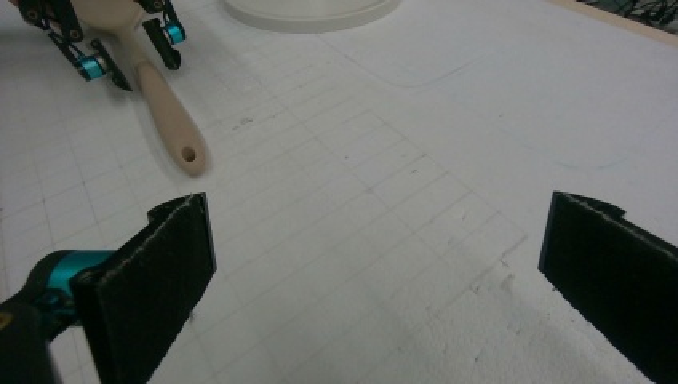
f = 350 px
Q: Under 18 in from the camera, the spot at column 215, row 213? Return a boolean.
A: True
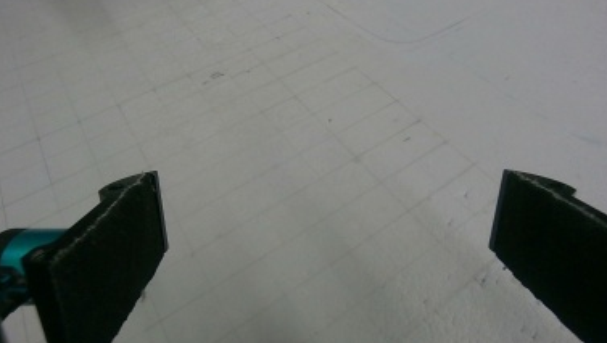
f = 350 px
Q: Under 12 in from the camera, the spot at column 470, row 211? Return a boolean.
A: True
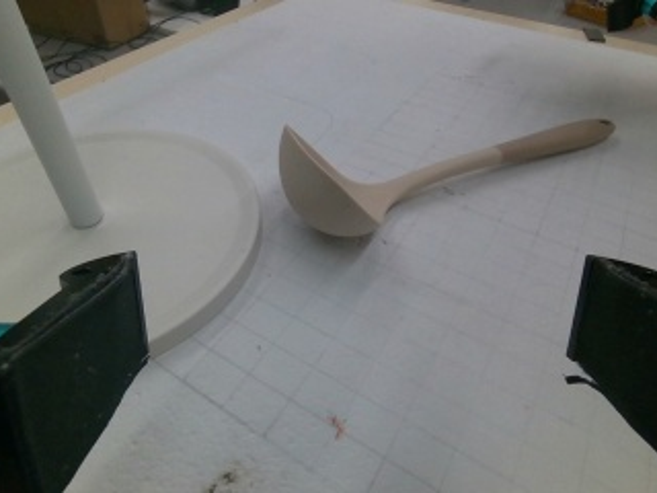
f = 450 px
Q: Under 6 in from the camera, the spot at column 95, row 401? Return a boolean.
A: True
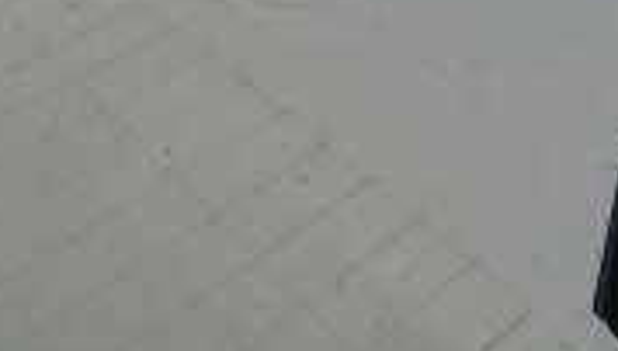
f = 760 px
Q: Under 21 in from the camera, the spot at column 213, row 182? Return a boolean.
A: True
